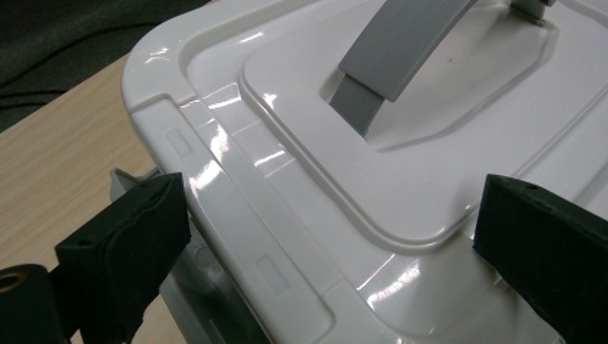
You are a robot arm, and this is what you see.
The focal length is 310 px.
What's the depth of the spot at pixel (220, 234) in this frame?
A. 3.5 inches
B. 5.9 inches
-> A.
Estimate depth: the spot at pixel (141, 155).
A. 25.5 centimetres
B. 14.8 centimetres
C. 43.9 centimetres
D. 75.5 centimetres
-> A.
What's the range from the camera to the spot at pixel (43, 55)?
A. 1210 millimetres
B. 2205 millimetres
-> A.
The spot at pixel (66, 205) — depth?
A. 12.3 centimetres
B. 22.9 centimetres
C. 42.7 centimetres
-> B.
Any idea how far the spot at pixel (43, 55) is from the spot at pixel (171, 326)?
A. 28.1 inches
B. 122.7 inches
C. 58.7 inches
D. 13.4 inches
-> C.
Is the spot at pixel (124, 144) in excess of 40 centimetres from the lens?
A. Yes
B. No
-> B.
